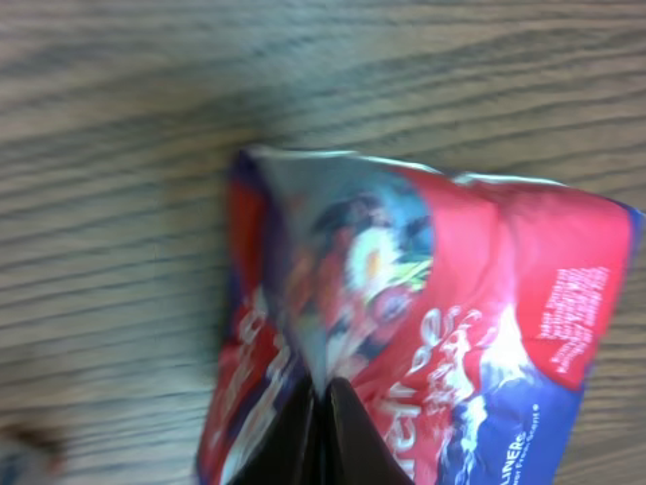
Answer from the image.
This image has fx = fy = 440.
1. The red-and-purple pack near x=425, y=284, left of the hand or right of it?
right
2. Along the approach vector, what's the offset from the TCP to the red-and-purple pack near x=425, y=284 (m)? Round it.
0.03
